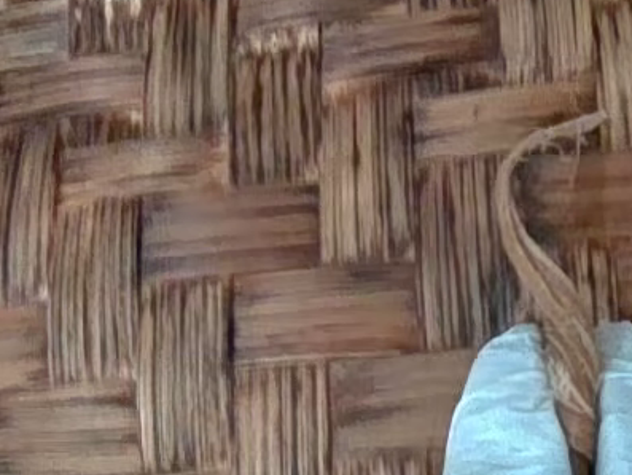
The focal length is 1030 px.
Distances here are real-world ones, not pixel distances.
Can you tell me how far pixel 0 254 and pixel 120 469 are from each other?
38 millimetres

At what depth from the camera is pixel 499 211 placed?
0.469 ft

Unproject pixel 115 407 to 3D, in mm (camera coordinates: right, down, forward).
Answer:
(-28, 24, 152)

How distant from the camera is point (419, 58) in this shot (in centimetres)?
15.4

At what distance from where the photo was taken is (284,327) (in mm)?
148

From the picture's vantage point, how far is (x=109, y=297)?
0.513ft

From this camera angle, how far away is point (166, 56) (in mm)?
165

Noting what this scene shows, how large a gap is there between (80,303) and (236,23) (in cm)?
4.8

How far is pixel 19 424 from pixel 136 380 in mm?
19

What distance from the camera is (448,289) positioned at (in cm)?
14.3

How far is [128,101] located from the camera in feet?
0.54

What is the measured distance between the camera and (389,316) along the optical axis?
5.67 inches

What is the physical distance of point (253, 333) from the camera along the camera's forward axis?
0.488 ft

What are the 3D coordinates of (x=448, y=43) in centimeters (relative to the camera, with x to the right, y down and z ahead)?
(1.9, -2.8, 15.4)

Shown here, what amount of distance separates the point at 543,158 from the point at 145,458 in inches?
2.76

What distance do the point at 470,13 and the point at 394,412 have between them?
0.06 meters

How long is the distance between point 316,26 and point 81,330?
5.6cm

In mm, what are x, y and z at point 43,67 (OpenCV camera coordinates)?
(-41, -25, 171)
